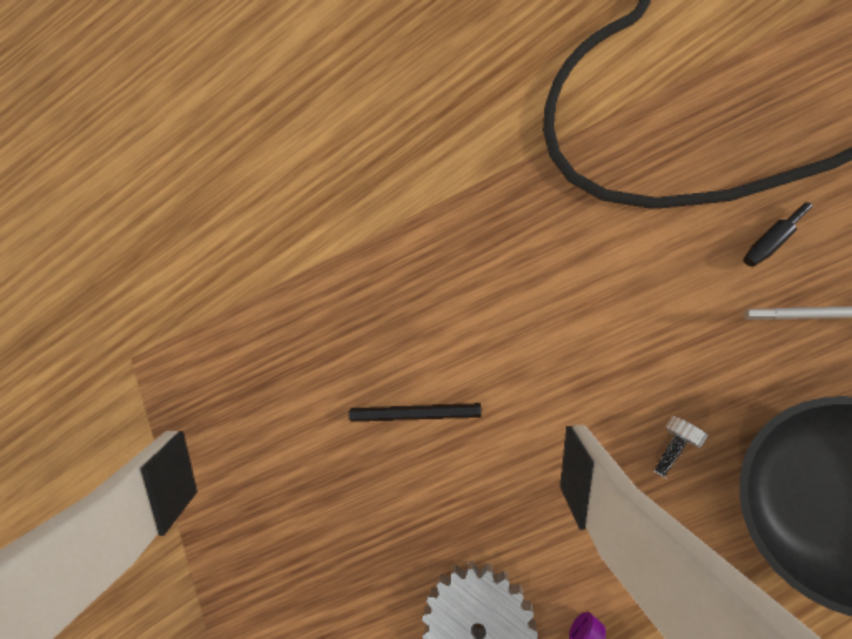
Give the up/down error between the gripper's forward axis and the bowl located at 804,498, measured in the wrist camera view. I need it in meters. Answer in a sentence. Nudge it 0.047 m down.
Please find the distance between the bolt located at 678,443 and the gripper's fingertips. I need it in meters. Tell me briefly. Approximately 0.133 m.
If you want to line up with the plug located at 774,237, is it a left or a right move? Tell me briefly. The plug located at 774,237? right.
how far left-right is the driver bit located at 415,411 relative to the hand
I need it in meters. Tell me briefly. 0.009 m right or so.
